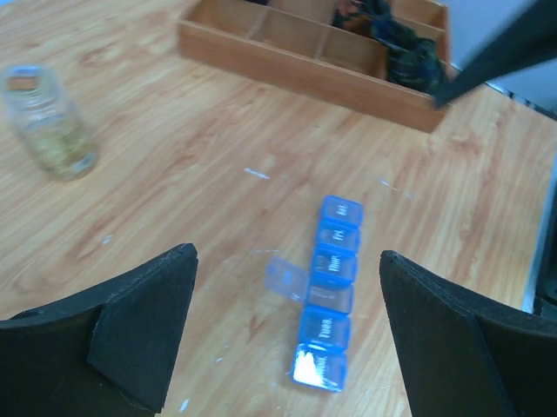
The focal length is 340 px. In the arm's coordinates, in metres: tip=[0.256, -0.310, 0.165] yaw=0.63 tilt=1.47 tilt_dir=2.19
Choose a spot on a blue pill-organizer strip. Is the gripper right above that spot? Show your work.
Blue pill-organizer strip: at (319, 365)
Going straight down, the gripper lands at: (256, 339)
Gap right in the image ≈ 0.046 m
Gap up in the image ≈ -0.021 m
Image right, in the arm's axes = (cos(yaw), sin(yaw)) = (cos(0.63), sin(0.63)) = (0.808, 0.589)
Image up, in the arm's axes = (-sin(yaw), cos(yaw)) = (-0.589, 0.808)
Move = gap right × image right + gap up × image up = 0.046 × (0.808, 0.589) + (-0.021) × (-0.589, 0.808) = (0.050, 0.010) m
Target = tip + move = (0.256, -0.310) + (0.050, 0.010) = (0.306, -0.300) m
Length of the move = √(0.050² + 0.010²) = 0.051 m
Lined up (within 0.02 m)? 0.051 ≥ 0.02, so no
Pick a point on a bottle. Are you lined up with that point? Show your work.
Bottle: at (45, 117)
Going straight down, the gripper lands at: (256, 339)
Gap right in the image ≈ -0.182 m
Gap up in the image ≈ 0.138 m
Image right, in the arm's axes = (cos(yaw), sin(yaw)) = (cos(0.63), sin(0.63)) = (0.808, 0.589)
Image up, in the arm's axes = (-sin(yaw), cos(yaw)) = (-0.589, 0.808)
Move = gap right × image right + gap up × image up = -0.182 × (0.808, 0.589) + 0.138 × (-0.589, 0.808) = (-0.228, 0.004) m
Target = tip + move = (0.256, -0.310) + (-0.228, 0.004) = (0.028, -0.306) m
Length of the move = √((-0.228)² + 0.004²) = 0.228 m
Lined up (within 0.02 m)? 0.228 ≥ 0.02, so no
